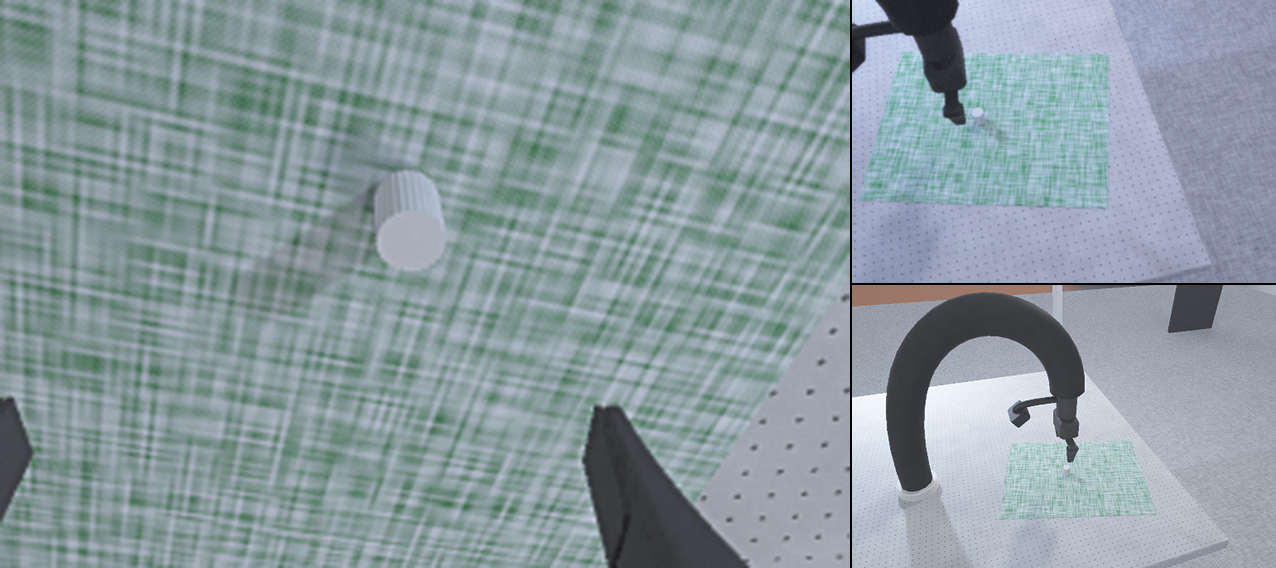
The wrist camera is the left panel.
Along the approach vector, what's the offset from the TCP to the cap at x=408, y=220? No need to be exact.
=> About 0.08 m along the axis.
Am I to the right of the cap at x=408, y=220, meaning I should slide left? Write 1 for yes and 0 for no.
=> 0
